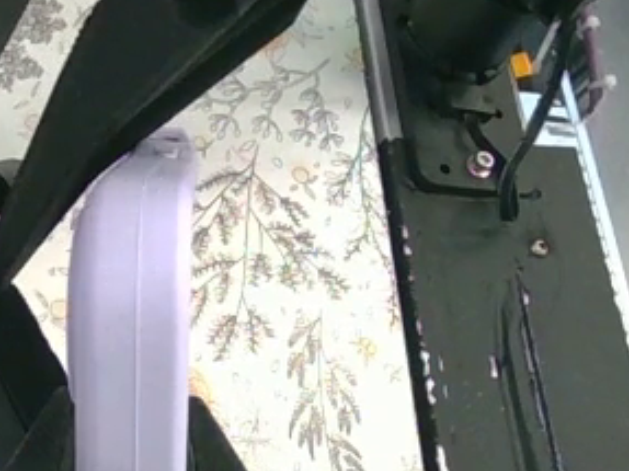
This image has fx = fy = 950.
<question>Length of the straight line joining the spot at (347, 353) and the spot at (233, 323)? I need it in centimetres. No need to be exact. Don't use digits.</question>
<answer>Six centimetres</answer>
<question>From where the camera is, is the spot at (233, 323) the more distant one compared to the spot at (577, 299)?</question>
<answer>No</answer>
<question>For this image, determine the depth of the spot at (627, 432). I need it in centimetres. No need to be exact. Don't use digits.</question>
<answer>Forty-nine centimetres</answer>
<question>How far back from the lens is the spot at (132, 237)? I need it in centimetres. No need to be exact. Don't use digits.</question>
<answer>Ten centimetres</answer>
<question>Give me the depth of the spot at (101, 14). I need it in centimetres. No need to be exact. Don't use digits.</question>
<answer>Twelve centimetres</answer>
